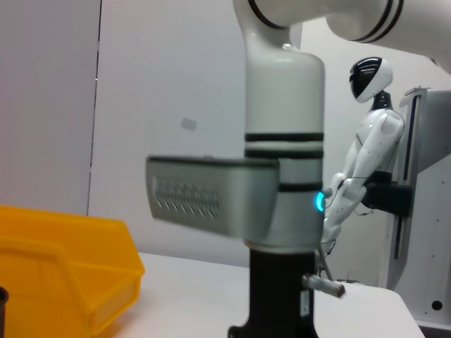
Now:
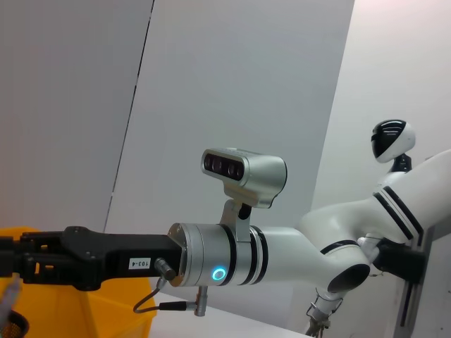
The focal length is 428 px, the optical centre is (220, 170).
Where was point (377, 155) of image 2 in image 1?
[356, 96]
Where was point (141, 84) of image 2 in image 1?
[104, 47]
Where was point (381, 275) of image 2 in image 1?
[371, 213]
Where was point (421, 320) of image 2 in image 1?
[413, 250]
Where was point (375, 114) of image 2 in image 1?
[352, 54]
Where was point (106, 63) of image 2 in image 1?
[61, 29]
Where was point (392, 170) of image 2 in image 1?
[372, 108]
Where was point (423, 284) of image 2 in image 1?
[412, 217]
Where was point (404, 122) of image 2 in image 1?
[380, 59]
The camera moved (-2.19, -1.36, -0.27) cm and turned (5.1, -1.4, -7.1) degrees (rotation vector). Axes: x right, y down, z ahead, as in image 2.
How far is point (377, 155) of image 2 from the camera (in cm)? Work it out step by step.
Same point in image 1: (356, 96)
Lens distortion: small
With the camera's turn undone = (356, 96) rotated by (-5.1, 1.4, 7.1) degrees = (372, 152)
Shift in x = 372 - 377 = -5 px, too small to triangulate
Estimated depth: about 204.3 cm
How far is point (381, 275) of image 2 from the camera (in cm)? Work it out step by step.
Same point in image 1: (371, 213)
Lens distortion: small
With the camera's turn undone = (371, 213) rotated by (-5.1, 1.4, 7.1) degrees = (376, 272)
Shift in x = 376 - 381 = -5 px, too small to triangulate
Estimated depth: about 235.3 cm
